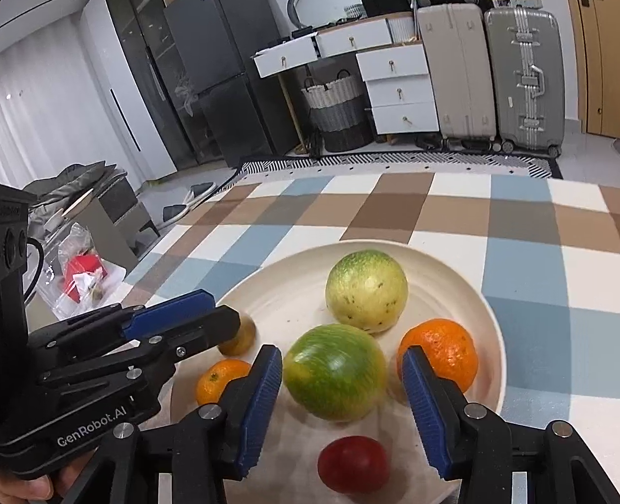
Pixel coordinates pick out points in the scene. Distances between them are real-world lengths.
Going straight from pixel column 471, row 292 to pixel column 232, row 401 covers 0.15 m.
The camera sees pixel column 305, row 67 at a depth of 1.87 m.
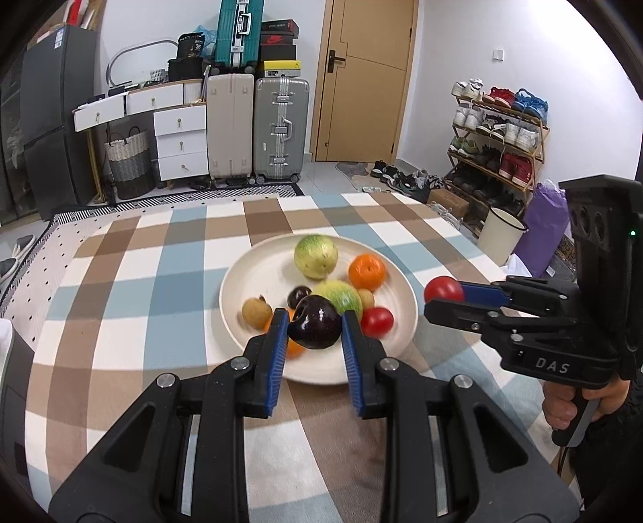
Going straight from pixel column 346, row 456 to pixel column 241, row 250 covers 0.30 m.
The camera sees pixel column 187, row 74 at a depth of 1.23 m.
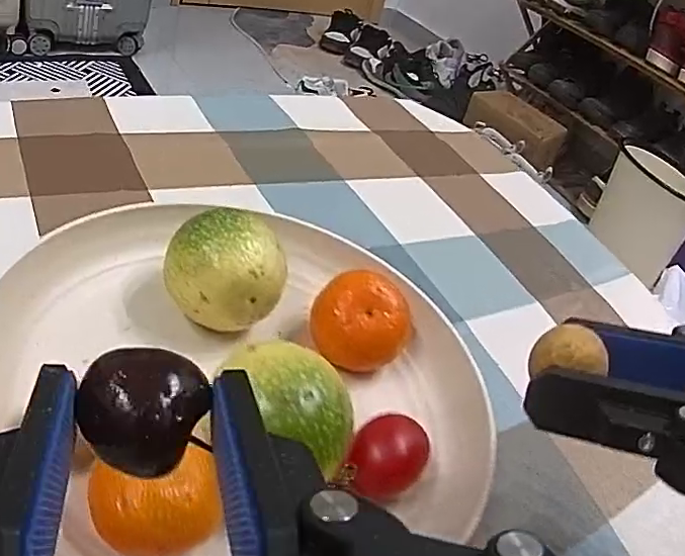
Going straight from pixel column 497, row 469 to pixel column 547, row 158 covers 1.60 m.
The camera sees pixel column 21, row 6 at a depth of 1.47 m.
